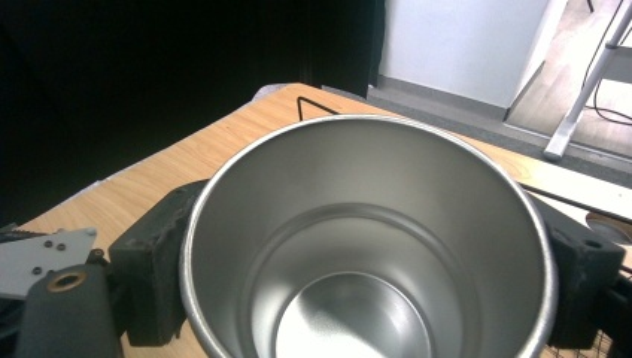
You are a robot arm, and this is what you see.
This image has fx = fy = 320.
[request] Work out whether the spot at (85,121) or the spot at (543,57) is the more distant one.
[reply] the spot at (543,57)
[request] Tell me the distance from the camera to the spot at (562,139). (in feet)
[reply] approximately 4.9ft
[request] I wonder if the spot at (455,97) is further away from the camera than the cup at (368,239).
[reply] yep
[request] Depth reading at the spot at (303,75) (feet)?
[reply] approximately 5.5ft
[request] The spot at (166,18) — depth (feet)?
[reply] approximately 3.6ft
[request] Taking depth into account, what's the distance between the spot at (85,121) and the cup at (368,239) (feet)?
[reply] approximately 3.9ft
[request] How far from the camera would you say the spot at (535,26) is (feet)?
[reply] approximately 4.8ft
